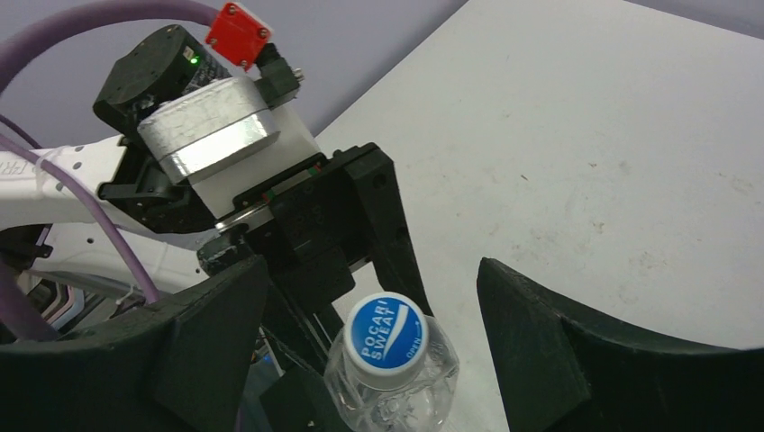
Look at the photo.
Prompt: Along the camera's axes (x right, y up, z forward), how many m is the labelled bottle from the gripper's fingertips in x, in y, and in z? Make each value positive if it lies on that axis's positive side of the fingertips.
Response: (0.007, -0.034, -0.021)

